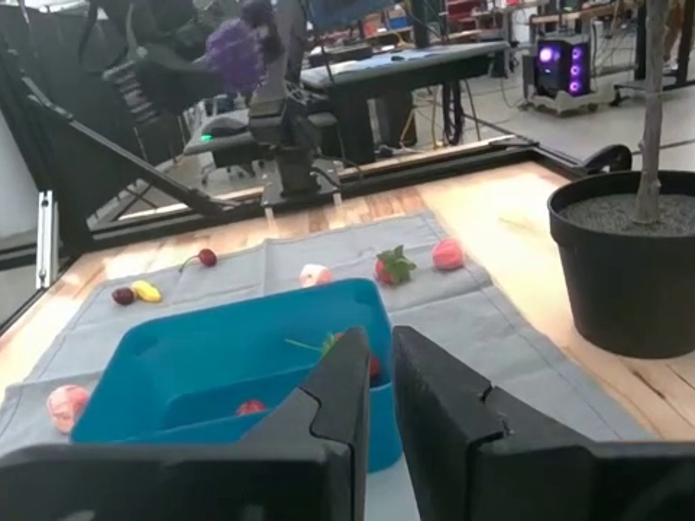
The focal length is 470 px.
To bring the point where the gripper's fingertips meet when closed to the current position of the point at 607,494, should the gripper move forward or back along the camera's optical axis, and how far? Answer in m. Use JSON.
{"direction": "back", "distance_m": 0.072}

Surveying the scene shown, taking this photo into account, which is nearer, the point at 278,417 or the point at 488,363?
the point at 278,417

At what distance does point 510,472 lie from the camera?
53mm

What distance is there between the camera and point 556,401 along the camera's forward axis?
0.979 ft

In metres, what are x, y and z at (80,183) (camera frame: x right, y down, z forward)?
(-0.410, -0.119, 0.707)

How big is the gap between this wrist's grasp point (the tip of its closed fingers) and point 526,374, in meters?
0.250

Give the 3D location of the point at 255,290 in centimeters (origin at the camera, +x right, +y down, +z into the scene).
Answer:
(-10.1, 3.2, 51.2)

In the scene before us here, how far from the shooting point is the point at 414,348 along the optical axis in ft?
0.303

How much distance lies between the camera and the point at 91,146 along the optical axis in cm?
67.8

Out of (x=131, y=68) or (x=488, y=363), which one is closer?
(x=488, y=363)

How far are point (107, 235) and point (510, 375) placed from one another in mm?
665

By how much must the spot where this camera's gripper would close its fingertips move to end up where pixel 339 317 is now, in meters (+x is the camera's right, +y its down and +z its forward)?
(-0.014, 0.024, 0.249)

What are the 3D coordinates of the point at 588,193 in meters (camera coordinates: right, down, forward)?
(0.185, -0.052, 0.365)

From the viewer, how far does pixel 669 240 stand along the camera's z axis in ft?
0.869

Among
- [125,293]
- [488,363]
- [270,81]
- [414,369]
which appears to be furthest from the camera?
[270,81]

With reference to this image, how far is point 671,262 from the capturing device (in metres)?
0.273

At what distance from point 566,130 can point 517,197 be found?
352.3cm

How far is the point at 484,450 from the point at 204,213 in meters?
0.729

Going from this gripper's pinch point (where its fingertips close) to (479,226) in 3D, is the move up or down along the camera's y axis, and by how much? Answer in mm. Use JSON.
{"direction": "up", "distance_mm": 59}

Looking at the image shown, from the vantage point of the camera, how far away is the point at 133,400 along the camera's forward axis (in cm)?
31.4

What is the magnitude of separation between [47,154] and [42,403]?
435mm

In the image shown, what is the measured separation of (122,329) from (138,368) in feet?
0.561

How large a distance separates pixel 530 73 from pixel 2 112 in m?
4.909

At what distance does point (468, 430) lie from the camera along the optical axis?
6.3 centimetres

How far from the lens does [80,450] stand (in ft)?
0.114

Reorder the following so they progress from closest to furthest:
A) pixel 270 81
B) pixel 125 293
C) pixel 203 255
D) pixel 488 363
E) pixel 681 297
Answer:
pixel 681 297
pixel 488 363
pixel 125 293
pixel 203 255
pixel 270 81
